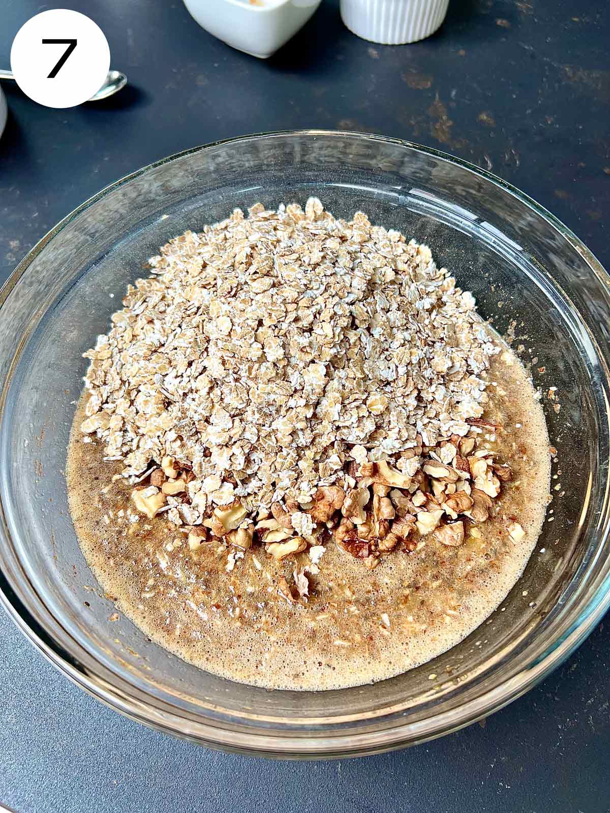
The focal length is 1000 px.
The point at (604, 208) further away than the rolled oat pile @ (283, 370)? yes
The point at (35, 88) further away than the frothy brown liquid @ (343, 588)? yes
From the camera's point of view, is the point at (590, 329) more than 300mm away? yes
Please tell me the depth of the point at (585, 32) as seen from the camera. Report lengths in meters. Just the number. 0.545
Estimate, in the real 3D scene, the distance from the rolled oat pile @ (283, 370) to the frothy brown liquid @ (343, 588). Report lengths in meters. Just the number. 0.093
